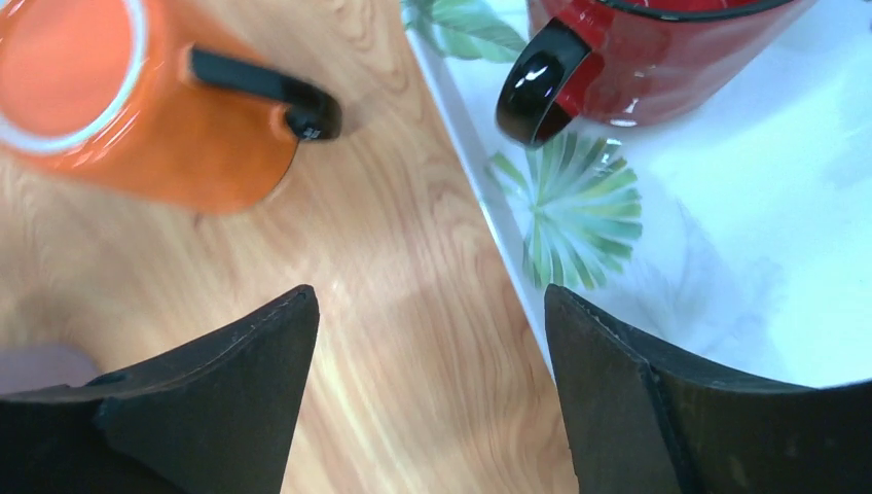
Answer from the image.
- If a pointer moved straight across the picture from right to left, would it pass the red mug at (658, 53) before the orange mug at (155, 114)?
= yes
- To tow the orange mug at (155, 114) farther from the red mug at (658, 53), which way should the robot drag it, left or right?
= left
